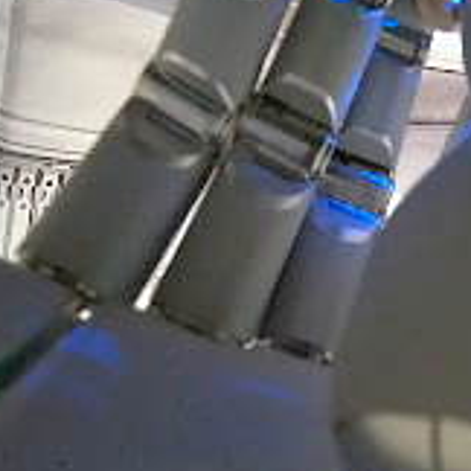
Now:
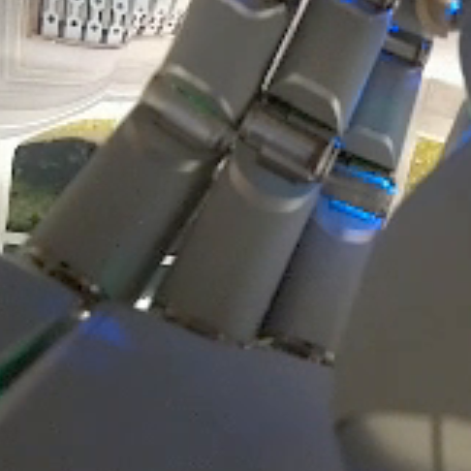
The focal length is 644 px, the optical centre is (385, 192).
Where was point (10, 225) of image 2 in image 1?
out of view
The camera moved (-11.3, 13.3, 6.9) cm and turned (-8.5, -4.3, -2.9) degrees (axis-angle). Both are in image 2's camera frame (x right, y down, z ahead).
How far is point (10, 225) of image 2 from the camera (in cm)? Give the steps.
In image 1: out of view, so can't triangulate
Depth by eye ~ 58.5 cm
